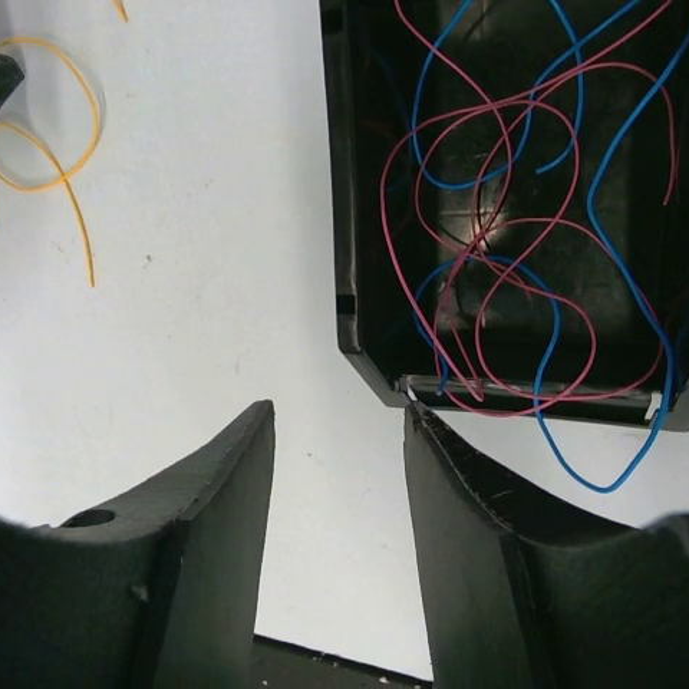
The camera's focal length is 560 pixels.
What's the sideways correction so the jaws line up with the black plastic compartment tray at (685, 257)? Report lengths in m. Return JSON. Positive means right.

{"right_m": 0.115}

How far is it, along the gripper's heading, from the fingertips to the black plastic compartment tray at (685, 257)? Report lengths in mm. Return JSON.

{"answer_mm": 58}

